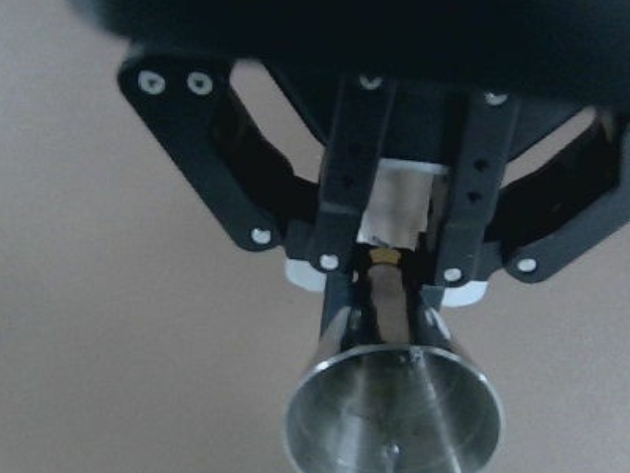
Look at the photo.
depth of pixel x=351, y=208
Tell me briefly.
Maybe 16.5 centimeters.
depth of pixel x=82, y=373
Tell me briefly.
Looks like 50.1 centimeters.
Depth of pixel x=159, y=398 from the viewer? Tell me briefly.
49.9 centimeters from the camera.
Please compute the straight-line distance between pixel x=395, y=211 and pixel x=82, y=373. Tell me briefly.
Approximately 36.4 centimeters.
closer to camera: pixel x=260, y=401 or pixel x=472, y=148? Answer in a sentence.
The nearer one is pixel x=472, y=148.
